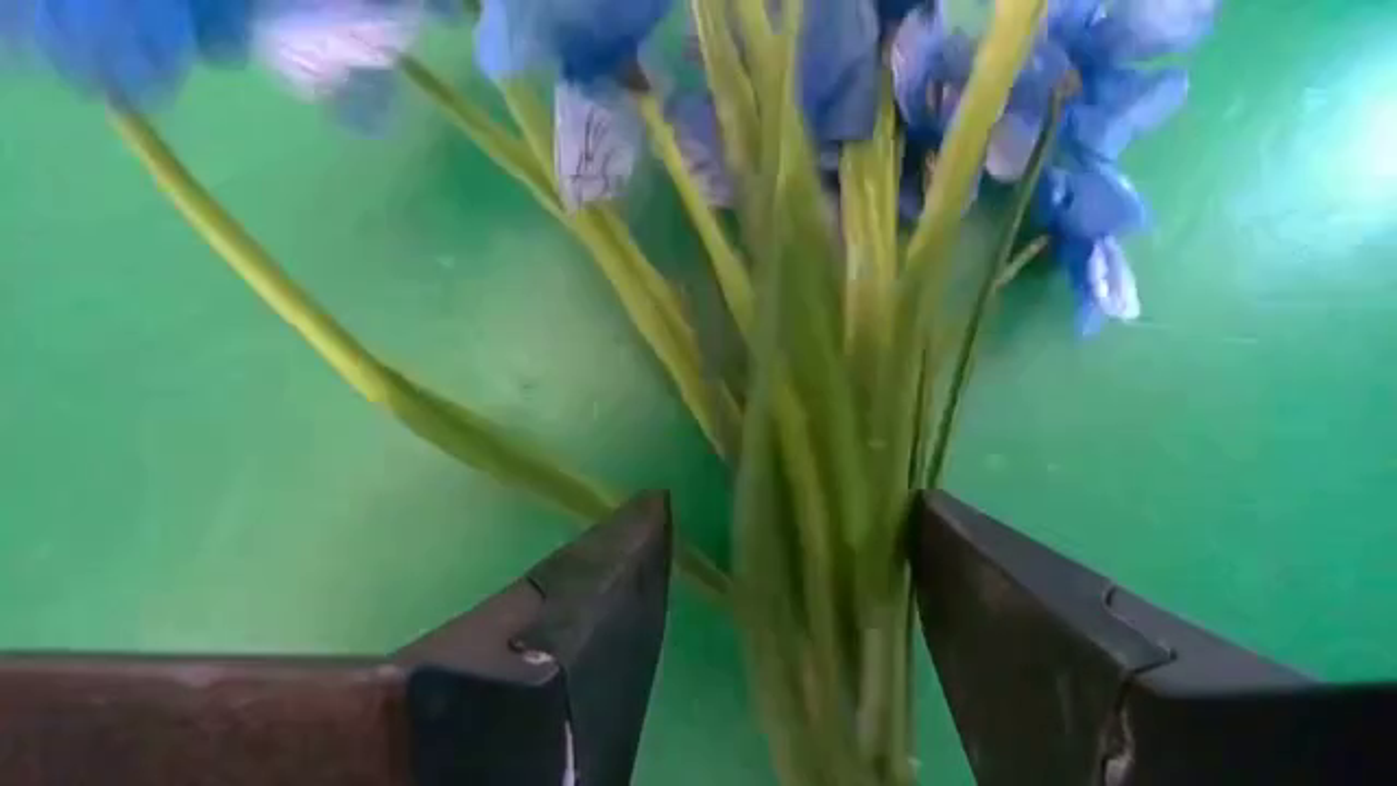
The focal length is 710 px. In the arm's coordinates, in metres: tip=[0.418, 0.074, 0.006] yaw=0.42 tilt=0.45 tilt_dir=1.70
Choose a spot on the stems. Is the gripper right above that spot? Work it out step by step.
Stems: pixel (797, 634)
Spot straight below the gripper: (770, 523)
Offset right in the picture ≈ 0.003 m
Offset up in the picture ≈ -0.017 m
Picture right, in the arm's axes = (cos(yaw), sin(yaw)) = (cos(0.42), sin(0.42)) = (0.913, 0.408)
Picture up, in the arm's axes = (-sin(yaw), cos(yaw)) = (-0.408, 0.913)
Move = offset right × picture right + offset up × picture up = 0.003 × (0.913, 0.408) + (-0.017) × (-0.408, 0.913) = (0.010, -0.014) m
Goal = tip + move = (0.418, 0.074) + (0.010, -0.014) = (0.428, 0.060) m
Length of the move = √(0.010² + (-0.014)²) = 0.017 m
Lined up (within 0.02 m)? 0.017 < 0.02, so yes
